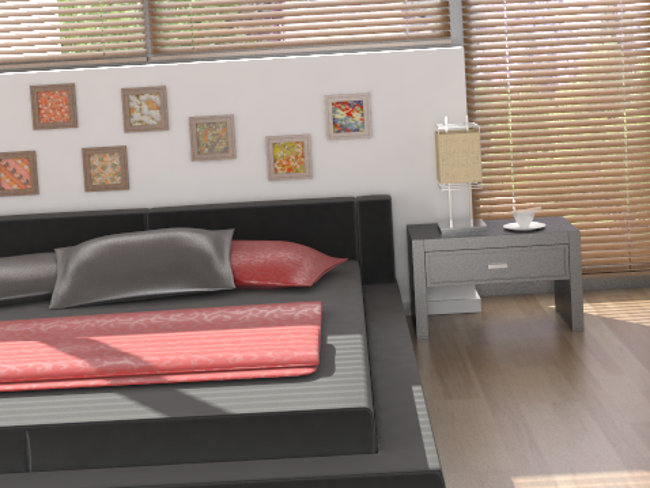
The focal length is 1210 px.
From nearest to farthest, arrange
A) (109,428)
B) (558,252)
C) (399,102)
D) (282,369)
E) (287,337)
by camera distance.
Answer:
(109,428), (282,369), (287,337), (558,252), (399,102)

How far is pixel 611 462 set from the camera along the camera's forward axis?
3.59 metres

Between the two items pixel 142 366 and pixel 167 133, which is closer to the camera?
pixel 142 366

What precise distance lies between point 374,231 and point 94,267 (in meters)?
1.26

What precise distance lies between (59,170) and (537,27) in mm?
2304

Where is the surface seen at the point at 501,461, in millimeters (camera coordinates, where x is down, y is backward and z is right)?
(644, -3657, 525)

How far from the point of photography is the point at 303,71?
17.6 ft

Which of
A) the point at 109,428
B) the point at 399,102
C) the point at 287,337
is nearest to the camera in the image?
the point at 109,428

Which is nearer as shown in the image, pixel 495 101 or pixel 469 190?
pixel 469 190

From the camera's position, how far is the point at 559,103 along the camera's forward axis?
5.63 m

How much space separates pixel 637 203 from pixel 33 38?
297 centimetres

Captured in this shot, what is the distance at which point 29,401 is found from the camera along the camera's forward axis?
3.46m

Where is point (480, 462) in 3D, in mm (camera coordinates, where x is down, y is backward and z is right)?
(648, -3654, 463)

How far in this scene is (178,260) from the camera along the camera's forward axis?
4.71 meters

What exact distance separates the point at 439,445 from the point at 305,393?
25.2 inches

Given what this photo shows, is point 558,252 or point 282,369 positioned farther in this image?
point 558,252

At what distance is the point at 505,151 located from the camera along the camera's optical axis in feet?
18.6

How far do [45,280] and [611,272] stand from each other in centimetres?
265

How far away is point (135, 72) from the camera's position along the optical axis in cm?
536

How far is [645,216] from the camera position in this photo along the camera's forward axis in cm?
572

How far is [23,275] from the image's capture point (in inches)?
189

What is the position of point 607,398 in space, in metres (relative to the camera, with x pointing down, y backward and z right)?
(0.53, -4.18, 0.96)

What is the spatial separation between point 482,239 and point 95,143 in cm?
178
